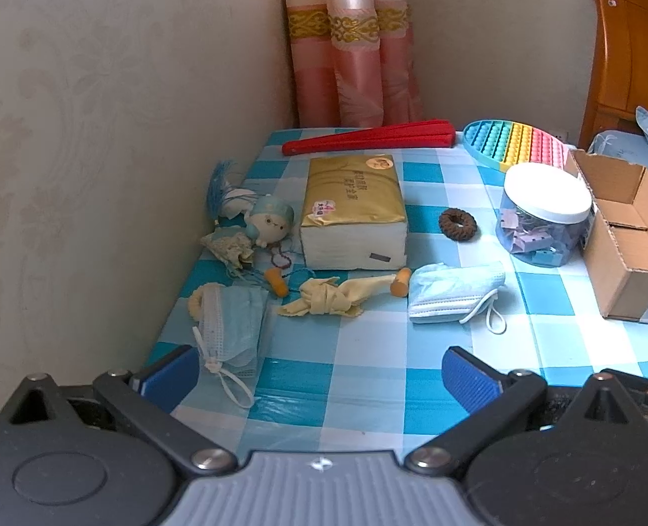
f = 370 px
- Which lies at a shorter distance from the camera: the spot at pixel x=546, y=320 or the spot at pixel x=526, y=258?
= spot at pixel x=546, y=320
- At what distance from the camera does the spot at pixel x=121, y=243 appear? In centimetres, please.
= 26.8
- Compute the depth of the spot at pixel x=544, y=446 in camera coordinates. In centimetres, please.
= 5.7
